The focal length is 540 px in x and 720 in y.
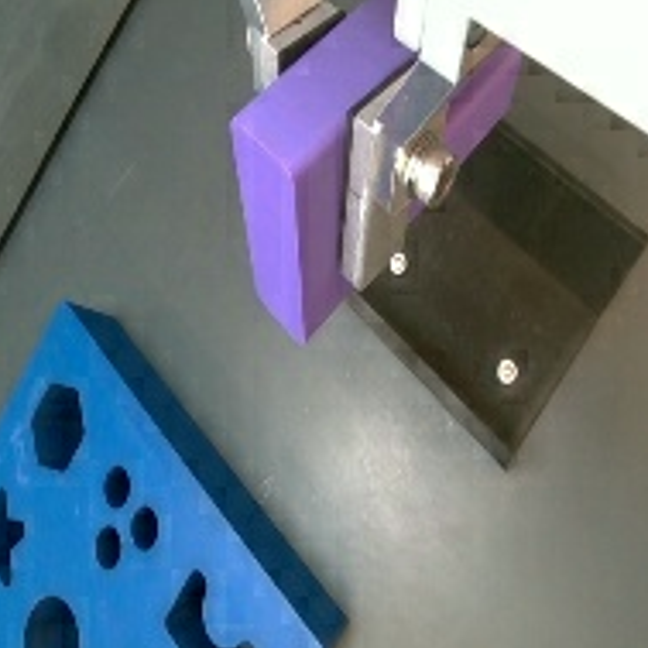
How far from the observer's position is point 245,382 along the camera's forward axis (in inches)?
13.67

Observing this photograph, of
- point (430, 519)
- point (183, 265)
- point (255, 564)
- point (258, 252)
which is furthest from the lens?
point (183, 265)

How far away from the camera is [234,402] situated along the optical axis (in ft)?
1.142

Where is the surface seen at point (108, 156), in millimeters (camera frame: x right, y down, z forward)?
(-167, -97, 406)

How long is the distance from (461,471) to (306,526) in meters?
0.094

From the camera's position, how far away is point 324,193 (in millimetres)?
126

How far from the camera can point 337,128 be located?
12.2 centimetres

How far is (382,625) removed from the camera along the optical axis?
0.995ft

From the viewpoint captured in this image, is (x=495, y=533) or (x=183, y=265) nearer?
(x=495, y=533)

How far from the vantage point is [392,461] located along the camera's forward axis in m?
0.313

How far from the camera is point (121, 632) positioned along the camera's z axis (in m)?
0.296

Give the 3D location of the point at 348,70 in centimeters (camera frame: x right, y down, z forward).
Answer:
(0.6, -4.6, 13.0)

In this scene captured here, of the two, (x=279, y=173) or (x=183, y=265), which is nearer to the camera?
(x=279, y=173)

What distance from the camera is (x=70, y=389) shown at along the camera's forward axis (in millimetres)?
345

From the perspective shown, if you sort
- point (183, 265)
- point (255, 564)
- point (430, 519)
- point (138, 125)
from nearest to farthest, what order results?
1. point (255, 564)
2. point (430, 519)
3. point (183, 265)
4. point (138, 125)

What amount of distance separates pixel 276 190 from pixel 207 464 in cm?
22.3

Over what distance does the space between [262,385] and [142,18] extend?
24.3cm

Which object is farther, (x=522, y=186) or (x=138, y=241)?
(x=138, y=241)

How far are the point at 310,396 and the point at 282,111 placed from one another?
0.220 metres

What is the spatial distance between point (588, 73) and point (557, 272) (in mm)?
237

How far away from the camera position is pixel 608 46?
0.221 feet

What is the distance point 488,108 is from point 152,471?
230mm

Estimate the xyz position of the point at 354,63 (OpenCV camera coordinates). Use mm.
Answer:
(7, -48, 131)
